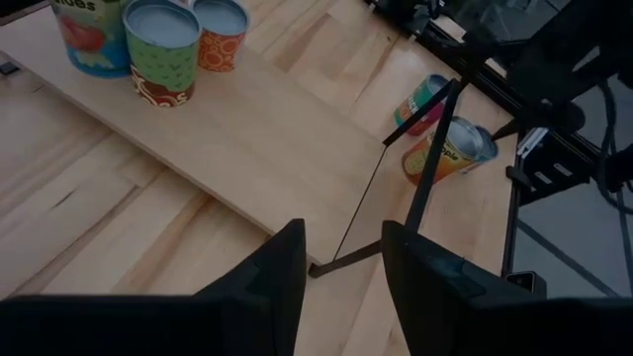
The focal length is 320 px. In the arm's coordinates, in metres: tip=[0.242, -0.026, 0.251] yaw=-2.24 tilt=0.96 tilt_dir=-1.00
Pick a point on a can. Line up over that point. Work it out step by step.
Can: pixel (163, 29)
Spot straight below the gripper: (217, 324)
Error right in the image ≈ -0.107 m
Error up in the image ≈ 0.228 m
Image right, in the arm's axes = (cos(yaw), sin(yaw)) = (cos(-2.24), sin(-2.24)) = (-0.620, -0.784)
Image up, in the arm's axes = (-sin(yaw), cos(yaw)) = (0.784, -0.620)
Move = error right · image right + error up · image up = -0.107 · (-0.620, -0.784) + 0.228 · (0.784, -0.620) = (0.245, -0.057) m
Goal = tip + move = (0.242, -0.026) + (0.245, -0.057) = (0.487, -0.083) m
Distance to move = √(0.245² + (-0.057)²) = 0.252 m
Lined up to begin with (within 0.02 m)? 0.252 ≥ 0.02, so no
